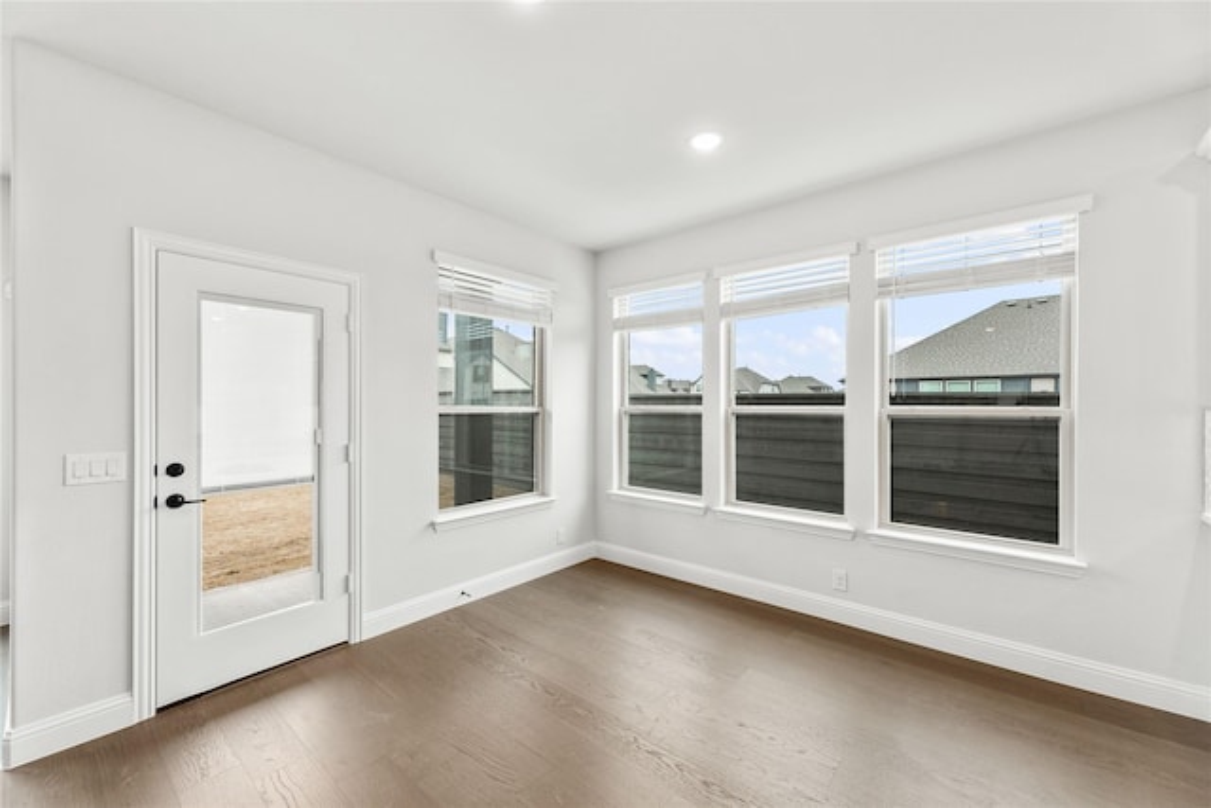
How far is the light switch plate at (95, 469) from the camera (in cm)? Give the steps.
Edge pixels: (63, 470), (127, 467)
Physical size ≈ 27.0 cm
Apparent size = √((127 - 63)² + (470 - 467)²) = 64 px
Focal length ≈ 520 px
Depth = focal length · physical size / apparent size = 520 · 27.0 / 64 = 219.4 cm
